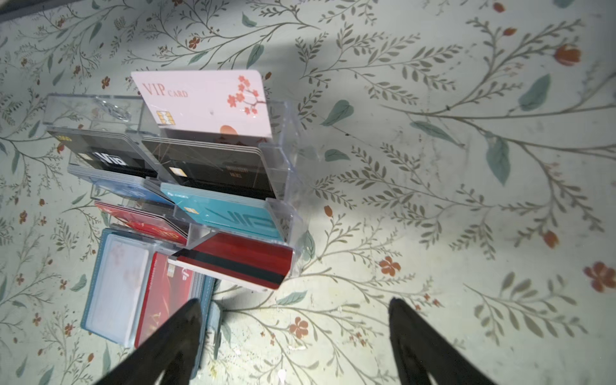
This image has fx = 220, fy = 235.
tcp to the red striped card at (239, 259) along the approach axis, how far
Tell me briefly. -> Still 6.8 centimetres.
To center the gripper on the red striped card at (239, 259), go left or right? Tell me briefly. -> Should be left.
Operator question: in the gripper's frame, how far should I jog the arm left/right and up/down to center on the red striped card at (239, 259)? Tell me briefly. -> The gripper should go 4.4 centimetres left and 3.7 centimetres down.
